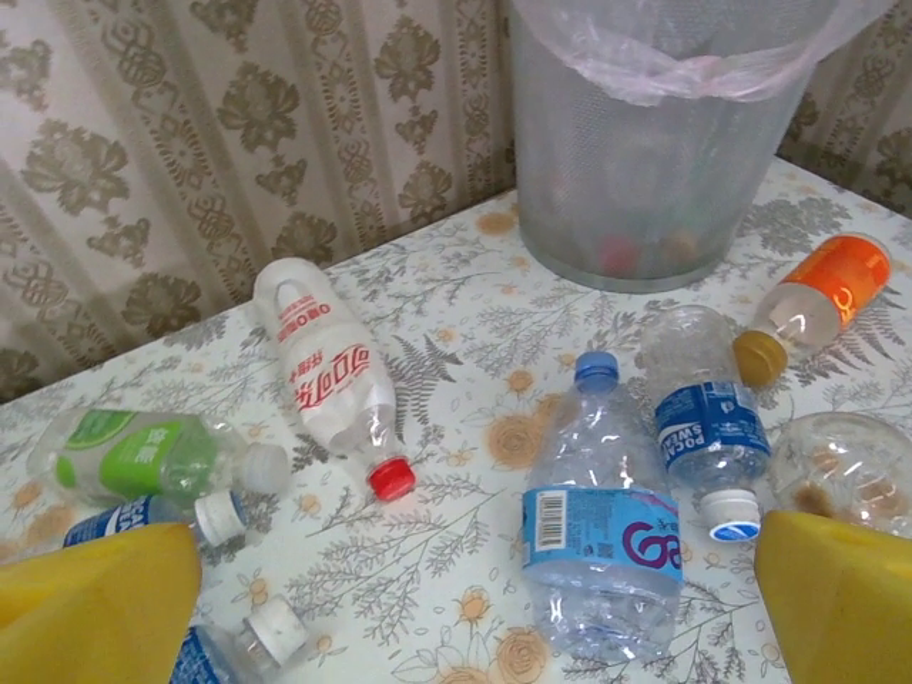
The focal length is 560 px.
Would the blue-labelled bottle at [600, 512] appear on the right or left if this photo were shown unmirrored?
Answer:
right
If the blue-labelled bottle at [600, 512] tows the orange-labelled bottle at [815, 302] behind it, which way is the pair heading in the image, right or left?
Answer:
left
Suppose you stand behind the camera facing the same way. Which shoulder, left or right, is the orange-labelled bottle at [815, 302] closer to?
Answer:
right
